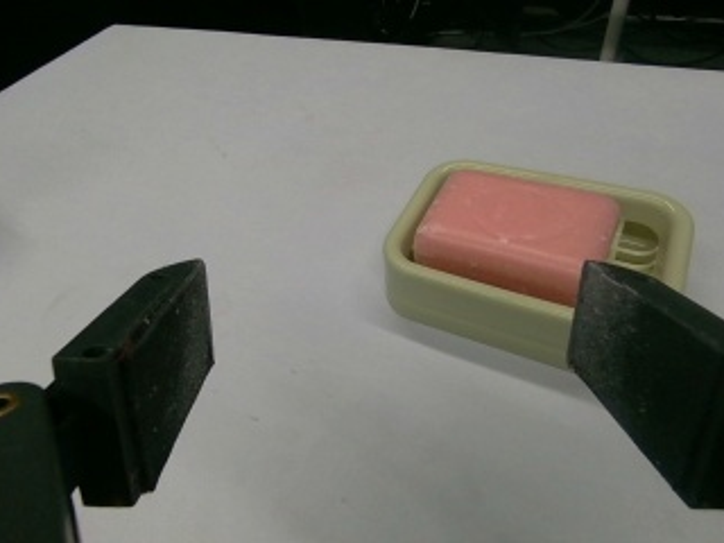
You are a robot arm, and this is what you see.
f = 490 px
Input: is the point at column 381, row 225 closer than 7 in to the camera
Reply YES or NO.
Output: NO
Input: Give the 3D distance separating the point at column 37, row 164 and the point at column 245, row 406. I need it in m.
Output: 0.318 m
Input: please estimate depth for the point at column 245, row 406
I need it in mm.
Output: 221 mm
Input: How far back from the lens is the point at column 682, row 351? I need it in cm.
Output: 7.4 cm
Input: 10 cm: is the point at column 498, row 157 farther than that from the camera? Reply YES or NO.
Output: YES
